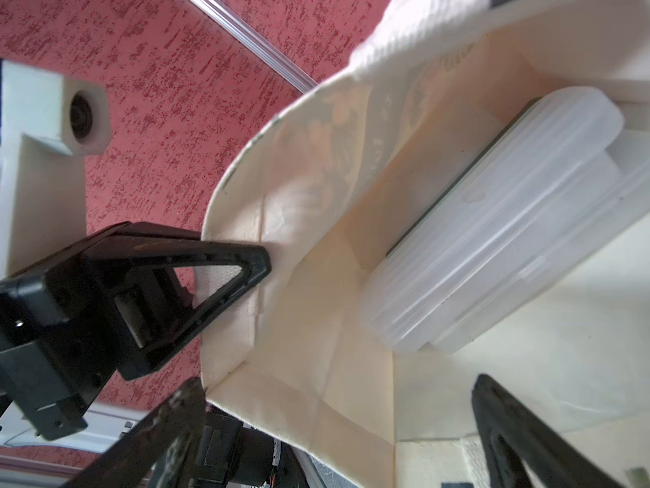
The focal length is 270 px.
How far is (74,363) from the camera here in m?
0.12

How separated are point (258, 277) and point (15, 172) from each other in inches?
4.14

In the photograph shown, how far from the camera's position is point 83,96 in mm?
128

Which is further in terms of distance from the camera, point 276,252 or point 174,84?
point 174,84

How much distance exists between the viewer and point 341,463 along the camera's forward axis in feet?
0.55

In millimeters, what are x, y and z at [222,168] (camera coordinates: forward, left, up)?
(728, 269, 186)

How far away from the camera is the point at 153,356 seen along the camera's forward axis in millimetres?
143

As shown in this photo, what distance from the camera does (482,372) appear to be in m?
0.22

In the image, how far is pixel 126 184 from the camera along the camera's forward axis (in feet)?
2.10

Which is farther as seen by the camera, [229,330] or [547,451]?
[229,330]

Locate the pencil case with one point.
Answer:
[497, 237]

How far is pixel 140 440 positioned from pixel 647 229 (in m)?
0.28

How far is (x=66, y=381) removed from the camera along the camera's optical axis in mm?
115

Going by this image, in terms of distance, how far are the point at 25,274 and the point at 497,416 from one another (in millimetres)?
175

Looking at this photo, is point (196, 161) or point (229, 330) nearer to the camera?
point (229, 330)

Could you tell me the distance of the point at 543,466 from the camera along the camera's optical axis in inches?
2.54

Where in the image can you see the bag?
(320, 262)

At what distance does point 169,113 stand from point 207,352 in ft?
2.31

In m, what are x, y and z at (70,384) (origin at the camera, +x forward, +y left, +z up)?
(0.116, 0.104, -0.054)
